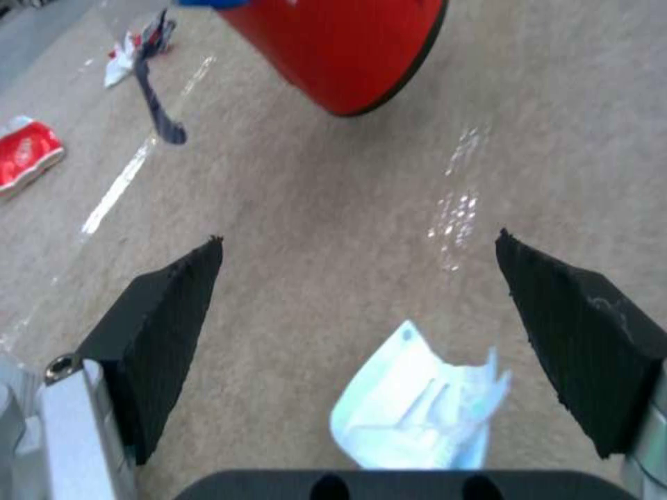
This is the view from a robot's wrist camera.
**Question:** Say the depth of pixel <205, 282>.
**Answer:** 11.0 cm, roughly.

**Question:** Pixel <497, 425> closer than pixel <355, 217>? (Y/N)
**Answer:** Y

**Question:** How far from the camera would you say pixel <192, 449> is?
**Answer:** About 29.8 cm.

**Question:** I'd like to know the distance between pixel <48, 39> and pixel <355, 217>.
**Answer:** Straight line: 175.9 cm.

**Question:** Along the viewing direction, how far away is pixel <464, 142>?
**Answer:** Maybe 35.7 cm.

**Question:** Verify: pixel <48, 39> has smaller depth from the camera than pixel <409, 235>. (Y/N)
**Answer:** N

